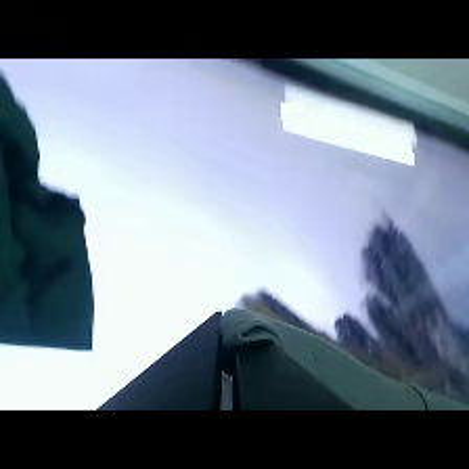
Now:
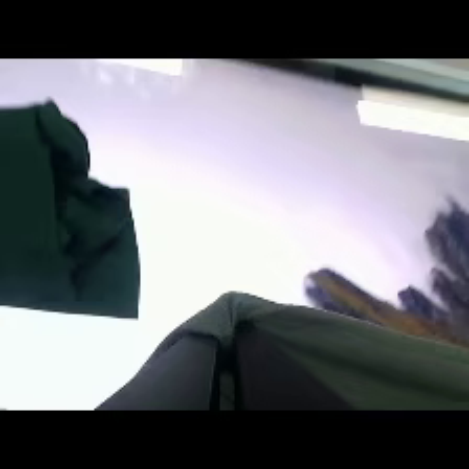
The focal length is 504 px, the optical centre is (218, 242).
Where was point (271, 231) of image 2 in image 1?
[211, 223]
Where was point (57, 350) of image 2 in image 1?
out of view
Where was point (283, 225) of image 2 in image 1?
[223, 217]
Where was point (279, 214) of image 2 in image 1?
[218, 206]
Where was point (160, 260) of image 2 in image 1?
[96, 252]
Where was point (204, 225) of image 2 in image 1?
[142, 215]
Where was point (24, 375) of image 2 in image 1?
out of view
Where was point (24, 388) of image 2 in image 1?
out of view
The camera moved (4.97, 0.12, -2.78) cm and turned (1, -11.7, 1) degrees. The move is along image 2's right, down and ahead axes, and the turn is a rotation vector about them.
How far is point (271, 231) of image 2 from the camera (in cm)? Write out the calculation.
Same point in image 1: (211, 223)
Lens distortion: small
Corrected for the turn = (211, 223) rotated by (-1, 11.7, -1) degrees = (315, 231)
Parallax in x = 315 − 271 = 44 px
Pixels from centre = 315 − 218 = 97 px
Depth = (focal length × move right − pixels from centre × move ahead) / parallax = (504 × 4.97 − 97 × (-2.78)) / 44 = (2504.88 − (-269.66)) / 44 = 2774.54 / 44 = 63.1 cm
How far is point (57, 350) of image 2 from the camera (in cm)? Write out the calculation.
Same point in image 1: out of view, so can't triangulate
Depth by eye ≈ 50.6 cm
